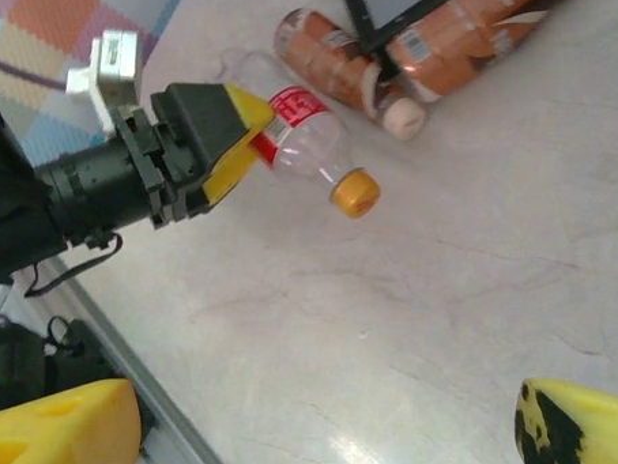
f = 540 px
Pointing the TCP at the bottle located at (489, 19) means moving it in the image up.
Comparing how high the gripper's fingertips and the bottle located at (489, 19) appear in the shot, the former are lower.
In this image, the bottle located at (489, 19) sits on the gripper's right.
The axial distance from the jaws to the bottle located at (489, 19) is 0.331 m.
